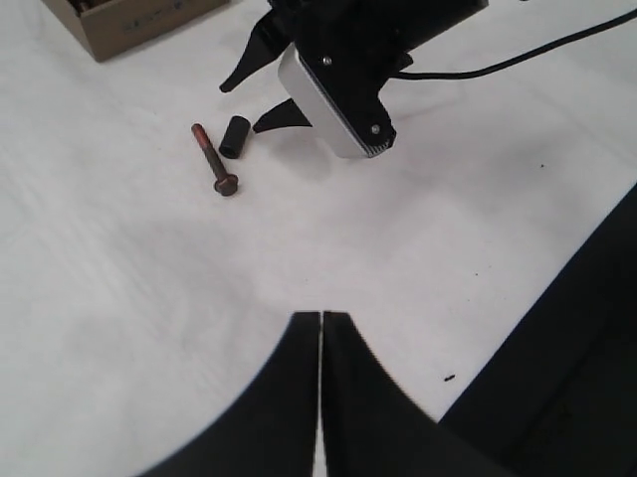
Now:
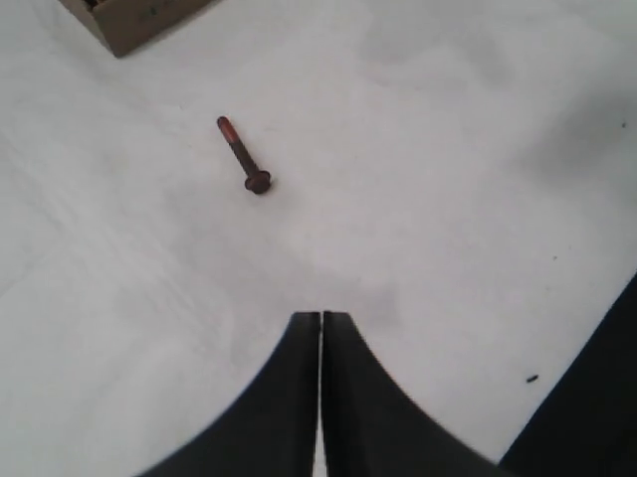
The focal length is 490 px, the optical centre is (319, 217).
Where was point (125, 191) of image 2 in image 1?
[95, 183]
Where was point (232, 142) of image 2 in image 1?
[205, 147]
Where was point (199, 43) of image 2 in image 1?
[178, 57]
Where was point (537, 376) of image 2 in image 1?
[454, 375]
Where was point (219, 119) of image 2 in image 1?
[194, 126]
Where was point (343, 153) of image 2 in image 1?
[302, 169]
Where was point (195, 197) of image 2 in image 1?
[162, 195]
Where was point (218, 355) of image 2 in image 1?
[171, 340]
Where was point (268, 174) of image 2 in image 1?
[236, 178]
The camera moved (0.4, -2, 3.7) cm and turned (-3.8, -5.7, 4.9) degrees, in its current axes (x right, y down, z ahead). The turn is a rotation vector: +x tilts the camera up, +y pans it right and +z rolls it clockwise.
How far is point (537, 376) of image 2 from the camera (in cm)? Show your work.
Match in image 1: (454, 375)
Lens distortion: small
Corrected for the turn = (454, 375) rotated by (3.8, 5.7, -4.9) degrees = (517, 330)
Parallax in y = 330 - 376 = -46 px
Pixels from centre = 330 - 217 = 113 px
Depth = (focal length × move down - pixels from centre × move ahead) / parallax = (490 × (-2) - 113 × 3.7) / (-46) = (-980 - 418.1) / (-46) = -1398.1 / (-46) = 30.4 cm
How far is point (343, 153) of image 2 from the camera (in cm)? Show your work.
Match in image 1: (302, 169)
Lens distortion: small
Corrected for the turn = (302, 169) rotated by (3.8, 5.7, -4.9) degrees = (345, 135)
Parallax in y = 135 - 153 = -18 px
Pixels from centre = 135 - 217 = -82 px
Depth = (focal length × move down - pixels from centre × move ahead) / parallax = (490 × (-2) - (-82) × 3.7) / (-18) = (-980 - (-303.4)) / (-18) = -676.6 / (-18) = 37.6 cm
